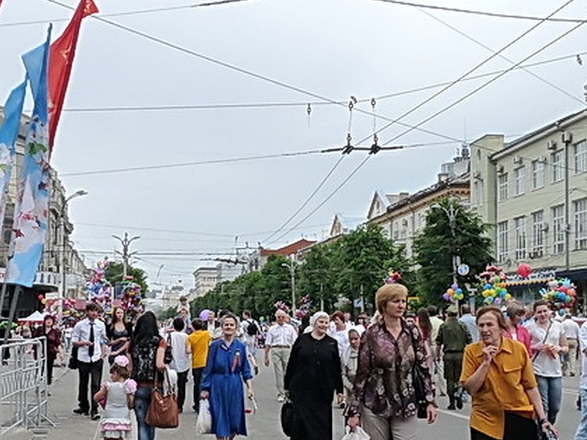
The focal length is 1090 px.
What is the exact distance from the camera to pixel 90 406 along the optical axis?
18463mm

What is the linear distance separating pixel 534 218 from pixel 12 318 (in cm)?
4755

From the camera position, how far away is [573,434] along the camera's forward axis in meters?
14.4

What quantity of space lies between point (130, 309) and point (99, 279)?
18966 mm

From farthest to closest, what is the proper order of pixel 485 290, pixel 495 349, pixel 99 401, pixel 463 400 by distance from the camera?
pixel 485 290 > pixel 463 400 > pixel 99 401 > pixel 495 349

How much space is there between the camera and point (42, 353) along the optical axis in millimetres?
18852

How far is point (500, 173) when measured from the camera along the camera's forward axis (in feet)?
213

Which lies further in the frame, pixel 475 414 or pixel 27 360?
pixel 27 360

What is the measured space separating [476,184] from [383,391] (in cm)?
6079

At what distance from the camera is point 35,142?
42.8 feet

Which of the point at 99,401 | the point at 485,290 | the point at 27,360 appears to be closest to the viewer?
the point at 99,401

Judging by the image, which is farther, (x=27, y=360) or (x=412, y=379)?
(x=27, y=360)

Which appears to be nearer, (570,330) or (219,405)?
(219,405)

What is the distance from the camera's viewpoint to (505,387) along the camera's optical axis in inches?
305

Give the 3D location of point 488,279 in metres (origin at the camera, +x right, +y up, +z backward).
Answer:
(5.28, -1.61, -29.55)

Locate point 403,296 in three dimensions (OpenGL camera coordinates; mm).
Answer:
(808, -560, -7970)

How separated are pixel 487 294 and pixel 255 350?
11068 millimetres

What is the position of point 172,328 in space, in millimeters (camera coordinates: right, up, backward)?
(-2119, -1903, -19070)

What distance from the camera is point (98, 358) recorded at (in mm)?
17622

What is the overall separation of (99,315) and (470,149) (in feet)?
179

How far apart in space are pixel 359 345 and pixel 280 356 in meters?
11.9

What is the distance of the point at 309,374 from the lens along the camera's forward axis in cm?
1205

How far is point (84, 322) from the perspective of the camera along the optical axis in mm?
17664
